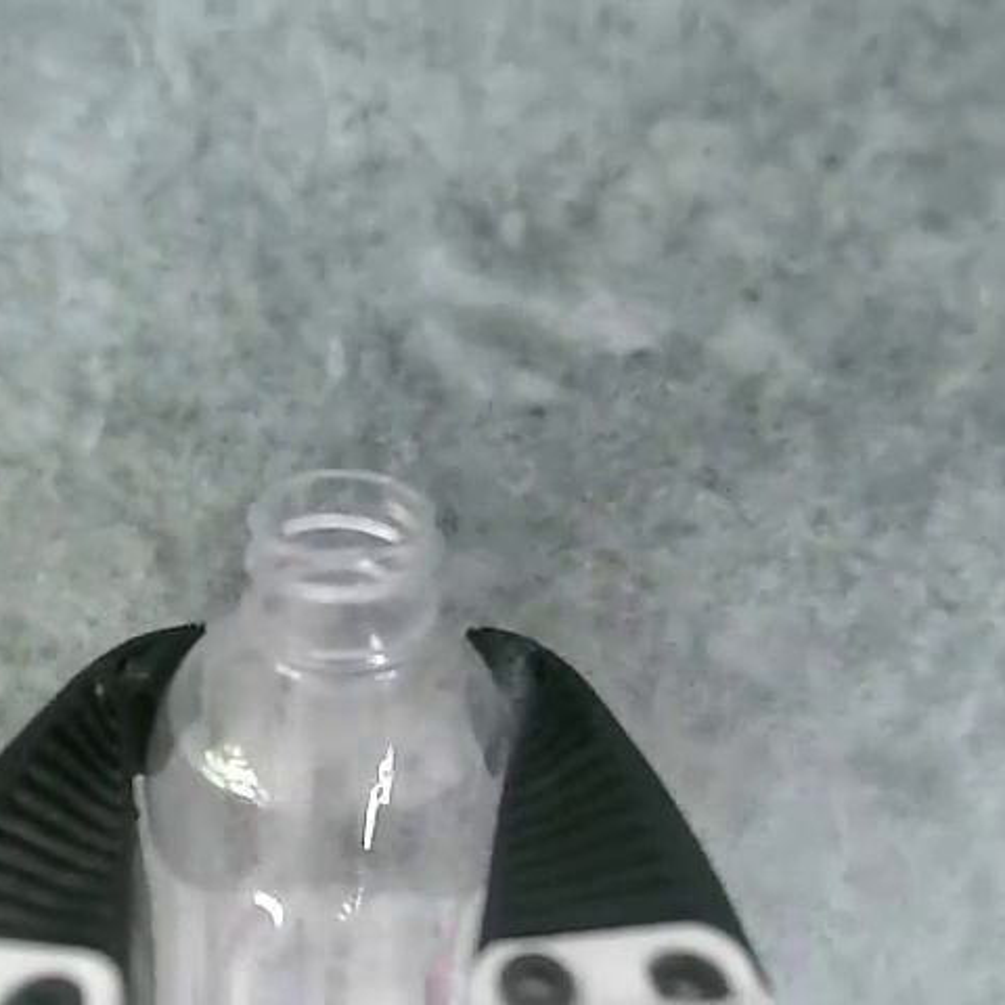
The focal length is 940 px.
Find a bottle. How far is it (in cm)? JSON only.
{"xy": [327, 748], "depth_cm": 11.3}
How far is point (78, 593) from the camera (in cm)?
13.3
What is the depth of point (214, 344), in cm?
11.7
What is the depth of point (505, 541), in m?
0.127
